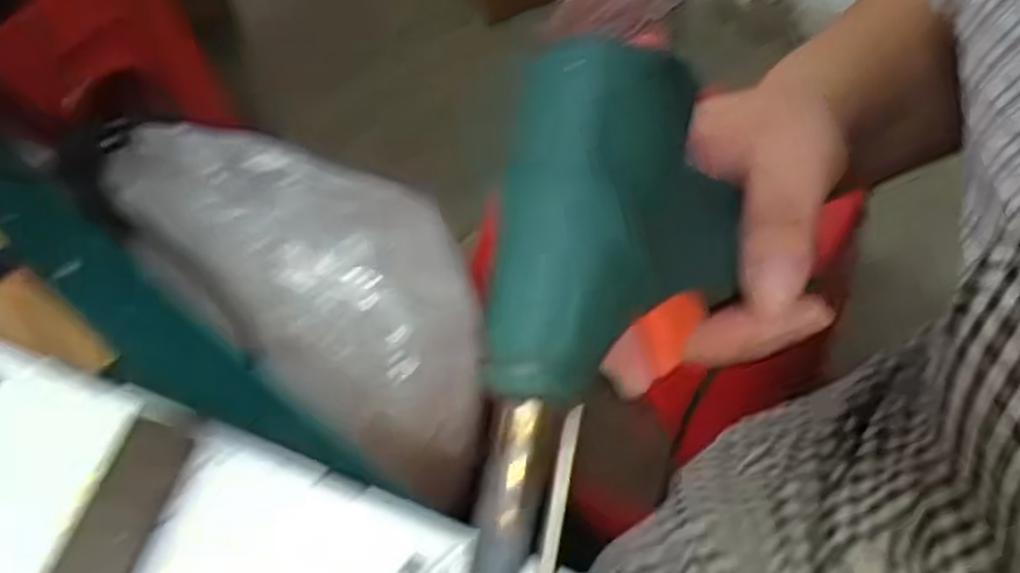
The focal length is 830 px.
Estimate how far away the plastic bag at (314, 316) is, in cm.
54.9
